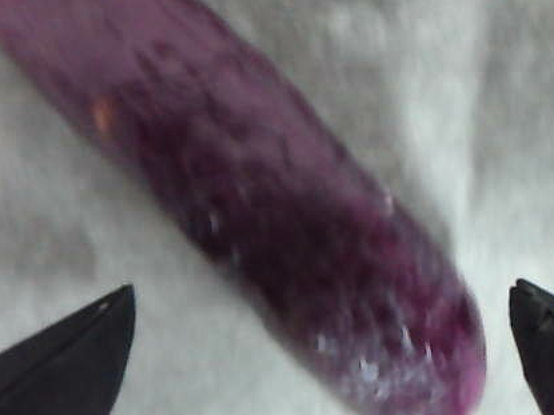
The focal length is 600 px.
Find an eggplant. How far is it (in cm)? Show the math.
Position in the image: (138, 64)
Edges: (151, 189), (274, 69)
Size in pixels = sqrt((274 - 151)**2 + (189 - 69)**2) = 172 px
Actual size ~ 3.5 cm
Distance = focal length * actual size / size in pixels = 600 * 3.5 / 172 = 12.2 cm
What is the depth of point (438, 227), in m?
0.169
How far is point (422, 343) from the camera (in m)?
0.130
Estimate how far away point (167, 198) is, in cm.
12.2
